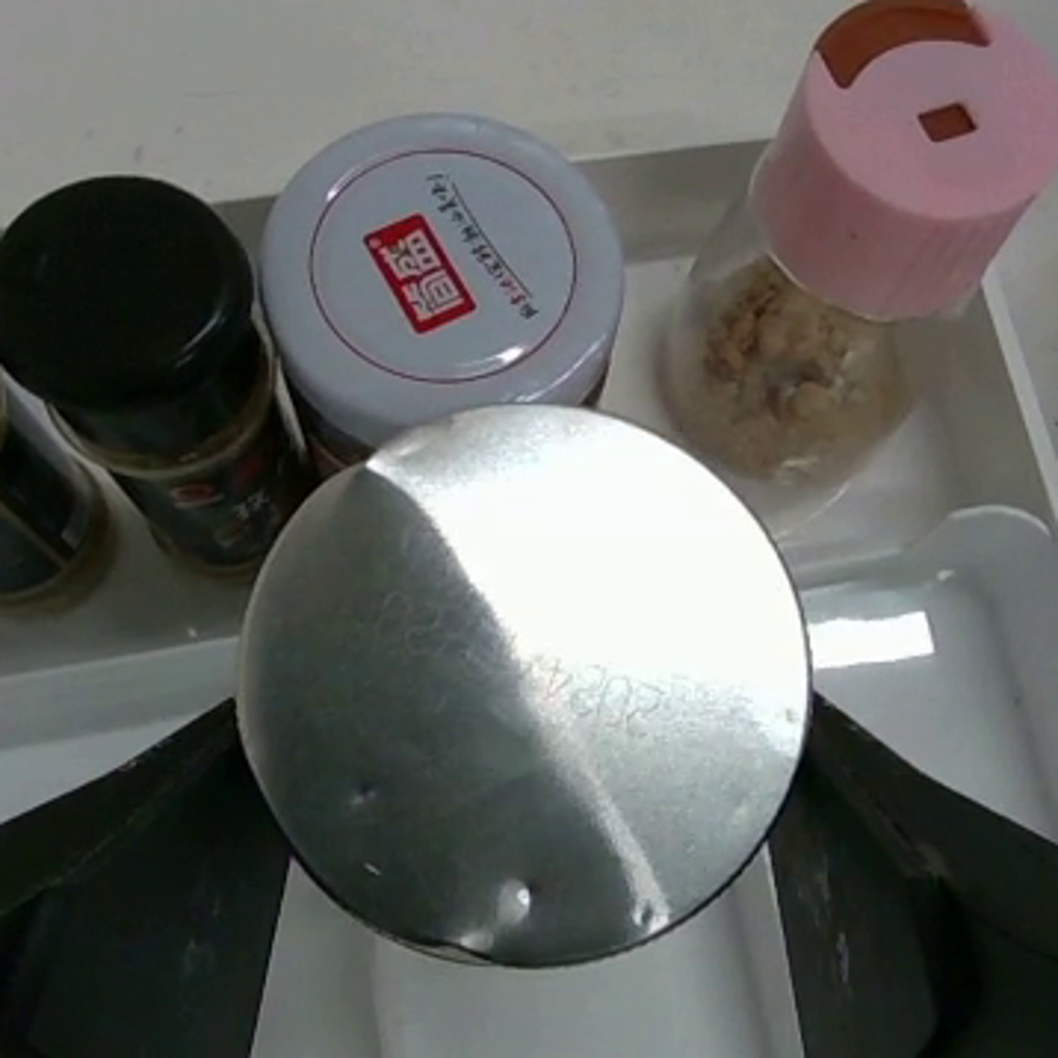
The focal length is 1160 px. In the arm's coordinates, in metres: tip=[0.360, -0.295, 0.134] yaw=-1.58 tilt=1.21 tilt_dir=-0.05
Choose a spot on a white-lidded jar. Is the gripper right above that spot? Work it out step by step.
White-lidded jar: at (441, 255)
Spot straight below the gripper: (530, 711)
Offset right in the picture ≈ -0.014 m
Offset up in the picture ≈ 0.082 m
Picture right, in the arm's axes = (cos(yaw), sin(yaw)) = (cos(-1.58), sin(-1.58)) = (-0.009, -1.000)
Picture up, in the arm's axes = (-sin(yaw), cos(yaw)) = (1.000, -0.009)
Move = offset right × picture right + offset up × picture up = -0.014 × (-0.009, -1.000) + 0.082 × (1.000, -0.009) = (0.082, 0.013) m
Target = tip + move = (0.360, -0.295) + (0.082, 0.013) = (0.442, -0.282) m
Length of the move = √(0.082² + 0.013²) = 0.083 m
Lined up (within 0.02 m)? 0.083 ≥ 0.02, so no
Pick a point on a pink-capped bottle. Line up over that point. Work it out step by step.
Pink-capped bottle: at (905, 161)
Spot straight below the gripper: (530, 711)
Offset right in the picture ≈ 0.063 m
Offset up in the picture ≈ 0.097 m
Picture right, in the arm's axes = (cos(yaw), sin(yaw)) = (cos(-1.58), sin(-1.58)) = (-0.009, -1.000)
Picture up, in the arm's axes = (-sin(yaw), cos(yaw)) = (1.000, -0.009)
Move = offset right × picture right + offset up × picture up = 0.063 × (-0.009, -1.000) + 0.097 × (1.000, -0.009) = (0.096, -0.064) m
Target = tip + move = (0.360, -0.295) + (0.096, -0.064) = (0.456, -0.359) m
Length of the move = √(0.096² + (-0.064)²) = 0.115 m
Already lined up (within 0.02 m)? 0.115 ≥ 0.02, so no
